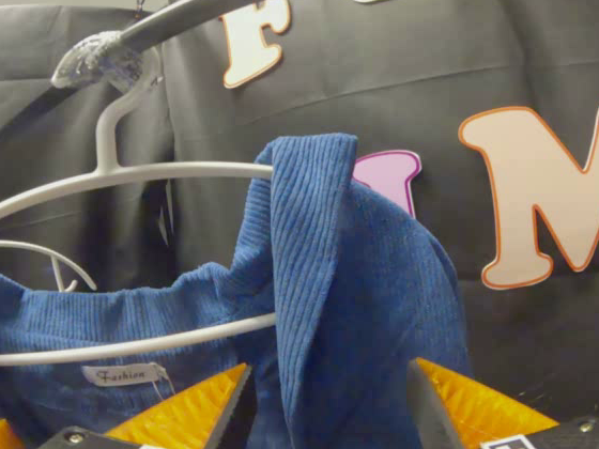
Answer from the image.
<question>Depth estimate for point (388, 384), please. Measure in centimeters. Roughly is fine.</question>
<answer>Somewhere near 17 cm.</answer>
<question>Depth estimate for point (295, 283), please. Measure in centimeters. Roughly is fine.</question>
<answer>Somewhere near 15 cm.</answer>
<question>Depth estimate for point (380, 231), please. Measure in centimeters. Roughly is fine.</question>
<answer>Somewhere near 19 cm.</answer>
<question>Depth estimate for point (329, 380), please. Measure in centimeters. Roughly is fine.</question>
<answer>Somewhere near 16 cm.</answer>
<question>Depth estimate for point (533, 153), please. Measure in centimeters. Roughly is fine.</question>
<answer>Somewhere near 40 cm.</answer>
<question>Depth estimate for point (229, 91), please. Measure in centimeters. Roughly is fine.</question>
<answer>Somewhere near 73 cm.</answer>
